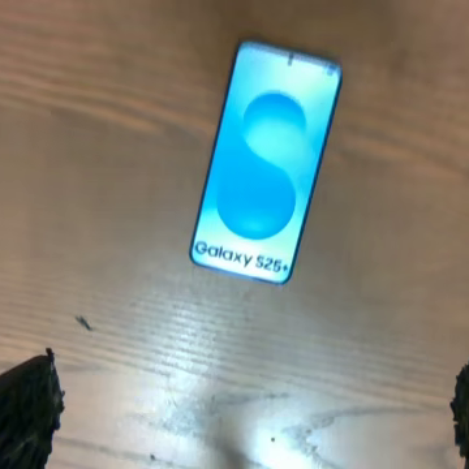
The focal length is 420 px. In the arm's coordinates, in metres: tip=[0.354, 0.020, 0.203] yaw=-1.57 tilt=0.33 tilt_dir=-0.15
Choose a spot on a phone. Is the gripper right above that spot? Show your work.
Phone: pixel (283, 89)
Spot straight below the gripper: (246, 244)
Offset right in the image: about 0.024 m
Offset up in the image: about 0.107 m
Image right, in the arm's axes = (cos(yaw), sin(yaw)) = (cos(-1.57), sin(-1.57)) = (0.001, -1.000)
Image up, in the arm's axes = (-sin(yaw), cos(yaw)) = (1.000, 0.001)
Move = offset right * image right + offset up * image up = 0.024 * (0.001, -1.000) + 0.107 * (1.000, 0.001) = (0.107, -0.024) m
Goal = tip + move = (0.354, 0.020) + (0.107, -0.024) = (0.461, -0.004) m
Distance to move = sqrt(0.107^2 + (-0.024)^2) = 0.110 m
Lined up (within 0.02 m)? 0.110 >= 0.02, so no
